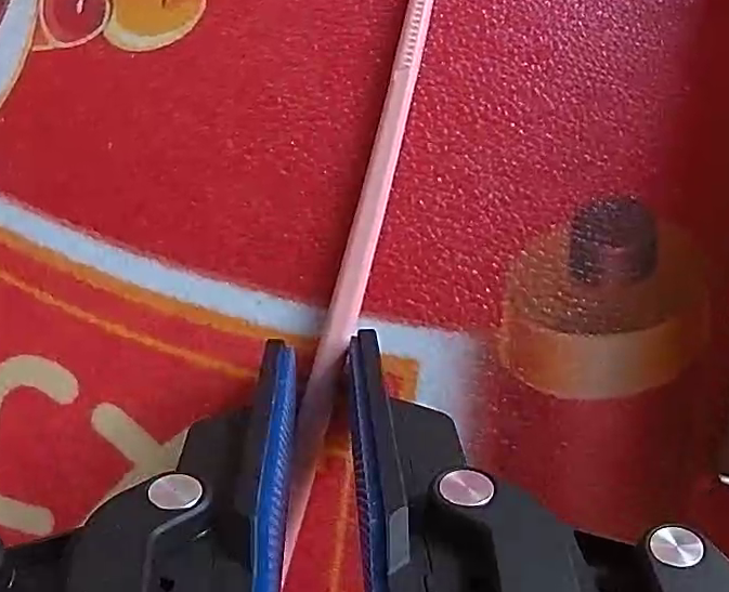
**Please tell me the depth of the surface at [519, 251] as seen from the camera.**
13.3 centimeters.

**I'm trying to tell which is farther from the camera, the surface at [487, 237] or the surface at [383, 425].**
I think the surface at [487, 237].

**Length of the straight line joining the surface at [720, 29] and the surface at [330, 303]?**
approx 11.4 centimeters

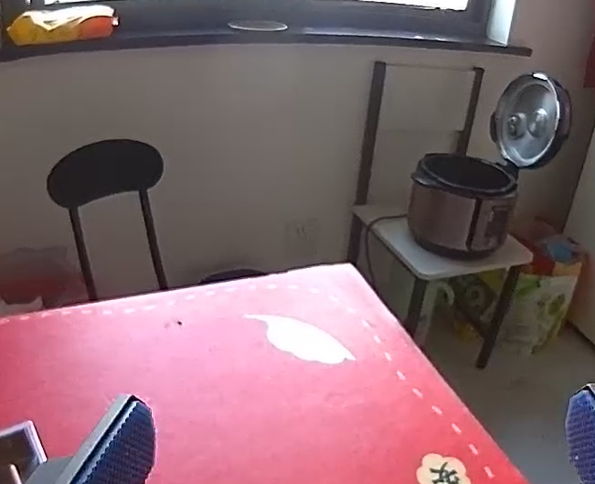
**Please tell me the depth of the surface at [4, 285] as seen from the camera.**
128.3 centimeters.

**I'm trying to tell which is farther from the camera, the surface at [172, 349] or the surface at [547, 479].**
I think the surface at [547, 479].

**Length of the straight line joining the surface at [451, 420] and the surface at [4, 285]?**
approx 115.7 centimeters

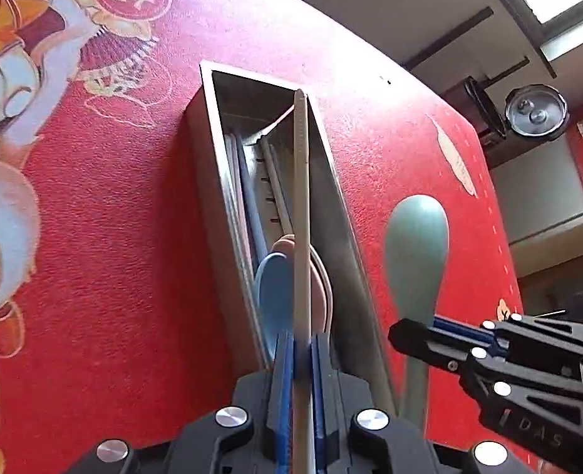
**Please tell me the depth of the surface at [305, 389] as seen from the camera.**
11.9 centimeters.

**I'm trying to tell which is farther from the camera, the surface at [105, 319] or the surface at [367, 57].**
I think the surface at [367, 57].

**Length of the straight line joining the surface at [354, 167] and the surface at [105, 319]?**
approx 25.7 centimeters

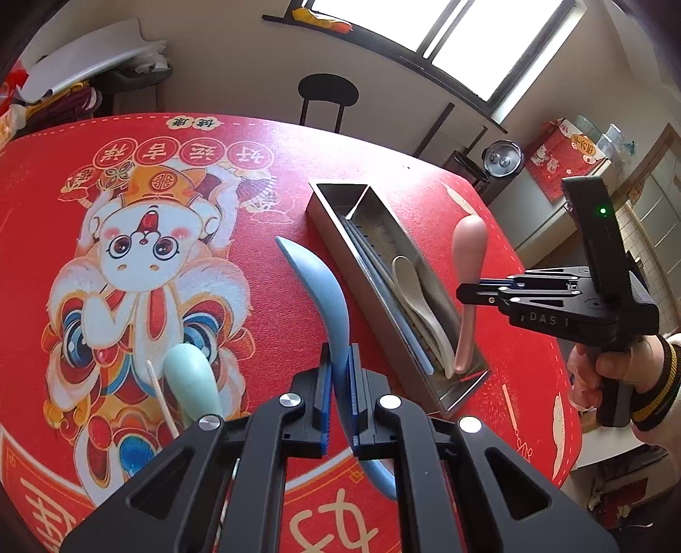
**Please tell me the depth of the surface at [518, 209] as seen from the camera.**
150.2 centimeters.

**I'm trying to tell which is farther from the camera, the surface at [149, 288] or the surface at [141, 416].**
I think the surface at [149, 288].

**Length of the straight line joining the surface at [141, 416] and the surface at [218, 342]?**
approx 9.3 centimeters

